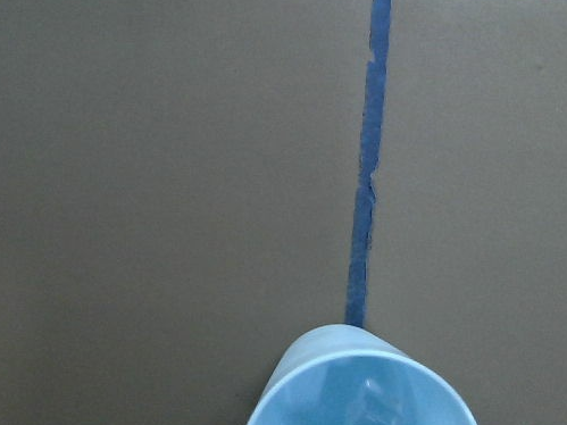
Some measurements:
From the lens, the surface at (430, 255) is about 9.8 in away.
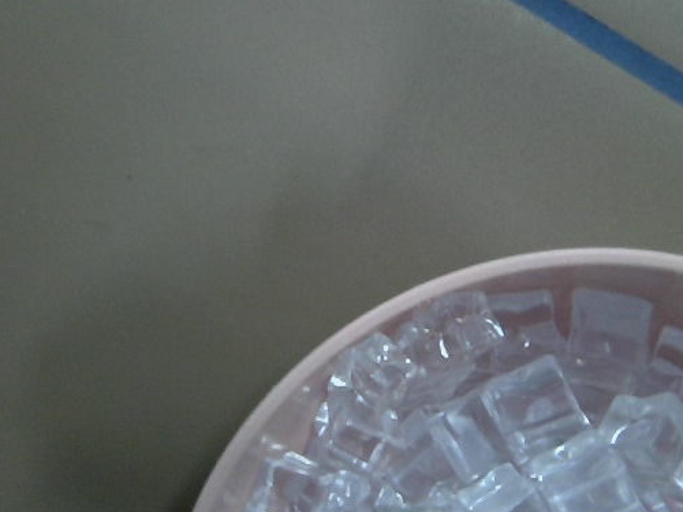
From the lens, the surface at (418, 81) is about 9.2 in away.
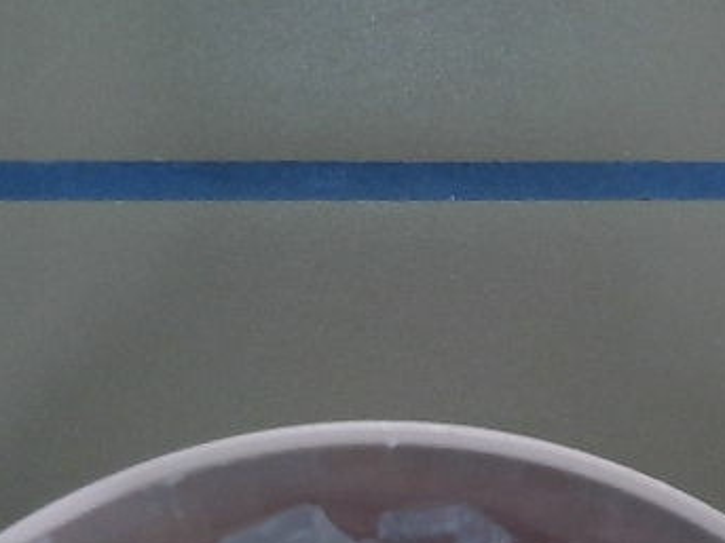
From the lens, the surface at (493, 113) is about 9.9 in away.
